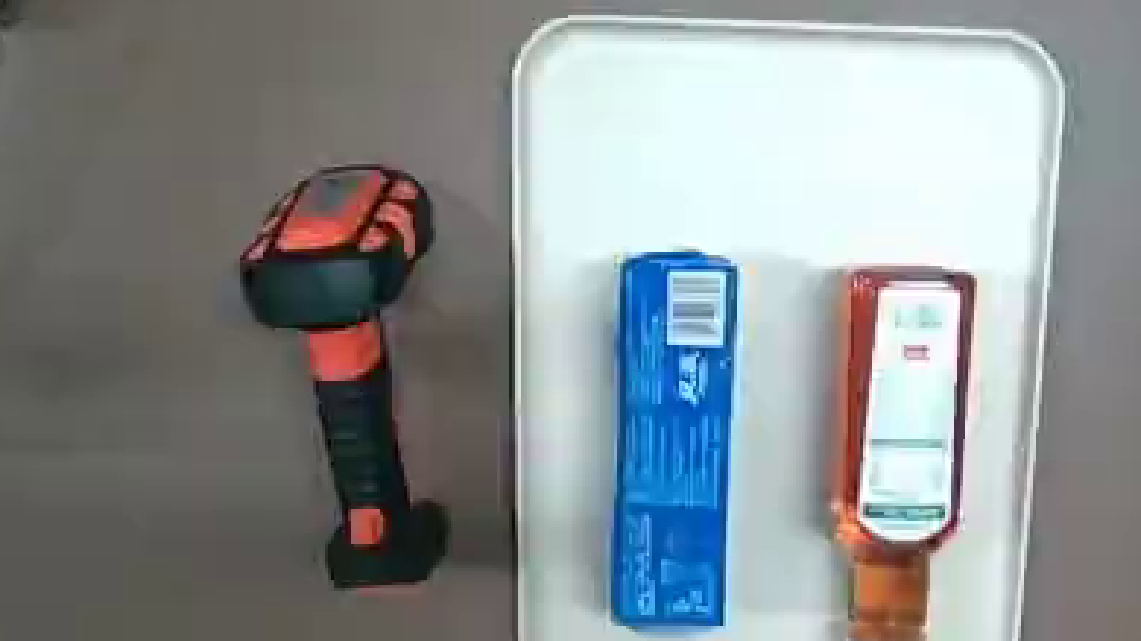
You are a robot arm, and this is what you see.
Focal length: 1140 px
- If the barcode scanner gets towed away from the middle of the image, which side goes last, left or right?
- Right.
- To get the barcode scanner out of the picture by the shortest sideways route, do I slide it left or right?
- Left.
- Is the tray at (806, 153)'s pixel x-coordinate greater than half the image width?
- Yes.
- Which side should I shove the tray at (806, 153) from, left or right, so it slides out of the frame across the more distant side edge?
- Right.
